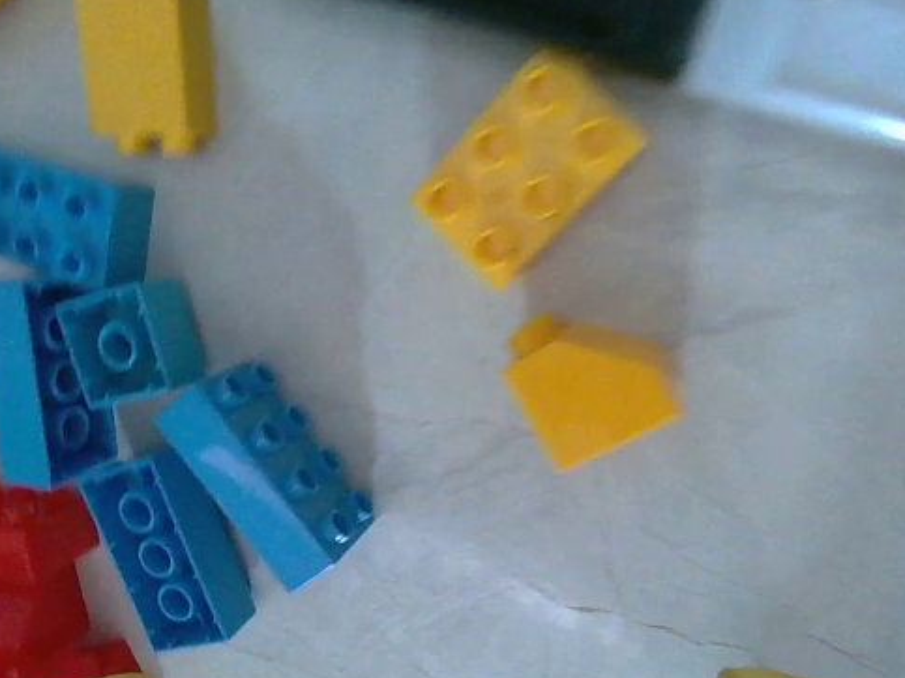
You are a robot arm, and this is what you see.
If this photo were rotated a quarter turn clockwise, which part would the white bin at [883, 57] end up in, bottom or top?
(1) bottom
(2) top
1
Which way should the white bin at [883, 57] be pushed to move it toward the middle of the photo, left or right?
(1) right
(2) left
2
